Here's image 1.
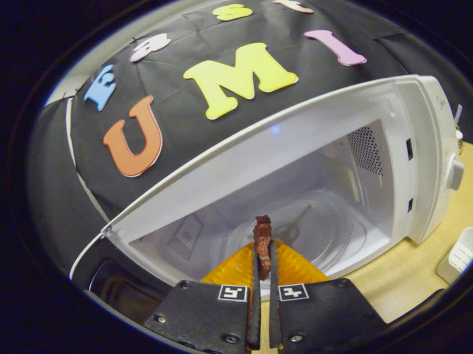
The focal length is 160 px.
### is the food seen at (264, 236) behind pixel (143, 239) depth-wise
no

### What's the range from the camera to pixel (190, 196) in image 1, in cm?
Depth: 10.5cm.

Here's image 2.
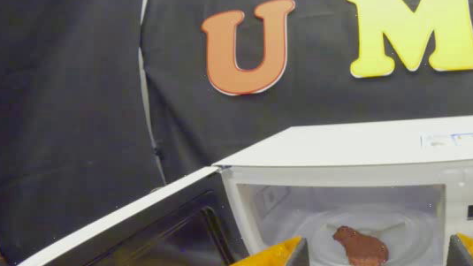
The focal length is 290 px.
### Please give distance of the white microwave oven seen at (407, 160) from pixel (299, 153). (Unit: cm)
Straight line: 16.6cm.

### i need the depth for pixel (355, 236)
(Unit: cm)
42.2cm or so.

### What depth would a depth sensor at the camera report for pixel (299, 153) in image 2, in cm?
40.1cm, roughly.

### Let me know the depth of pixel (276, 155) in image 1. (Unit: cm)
I'd estimate 9.1cm.

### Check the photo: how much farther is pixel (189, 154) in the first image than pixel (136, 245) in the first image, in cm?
It's 41.1cm deeper.

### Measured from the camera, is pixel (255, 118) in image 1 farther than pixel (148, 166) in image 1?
no

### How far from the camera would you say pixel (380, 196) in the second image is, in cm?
About 55.9cm from the camera.

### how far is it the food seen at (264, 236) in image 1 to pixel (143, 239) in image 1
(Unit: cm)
It's about 14.3cm.

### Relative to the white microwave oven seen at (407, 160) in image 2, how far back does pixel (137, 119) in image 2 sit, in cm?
About 76.6cm.

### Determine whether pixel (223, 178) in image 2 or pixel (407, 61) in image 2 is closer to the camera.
That would be pixel (223, 178) in image 2.

